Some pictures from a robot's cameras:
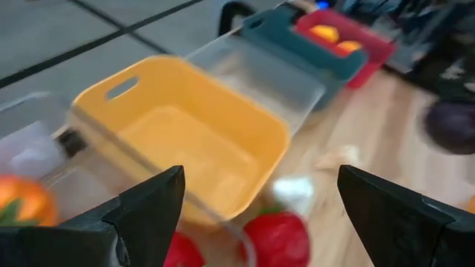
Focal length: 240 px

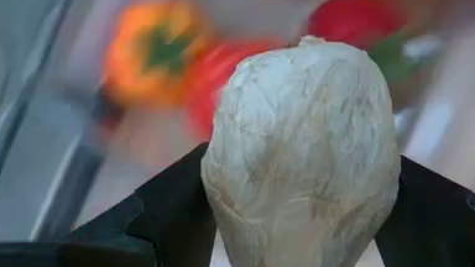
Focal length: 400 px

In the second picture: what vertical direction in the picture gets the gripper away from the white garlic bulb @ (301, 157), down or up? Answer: Down
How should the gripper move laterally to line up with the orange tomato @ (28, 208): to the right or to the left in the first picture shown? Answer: Left
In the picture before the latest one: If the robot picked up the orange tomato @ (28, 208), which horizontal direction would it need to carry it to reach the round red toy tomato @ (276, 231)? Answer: Right
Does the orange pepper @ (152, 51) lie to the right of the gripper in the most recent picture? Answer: No
